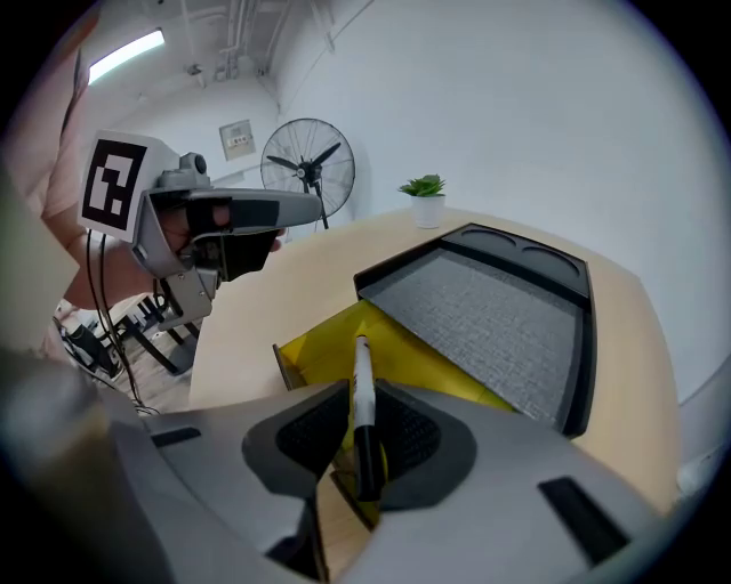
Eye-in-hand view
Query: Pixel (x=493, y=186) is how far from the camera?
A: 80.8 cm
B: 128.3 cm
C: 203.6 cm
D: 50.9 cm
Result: D
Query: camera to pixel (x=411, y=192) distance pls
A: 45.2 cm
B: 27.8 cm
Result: A
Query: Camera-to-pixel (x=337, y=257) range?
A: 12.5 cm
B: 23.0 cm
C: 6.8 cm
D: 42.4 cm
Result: D
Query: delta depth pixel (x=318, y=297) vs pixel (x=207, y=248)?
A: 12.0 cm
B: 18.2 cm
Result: B
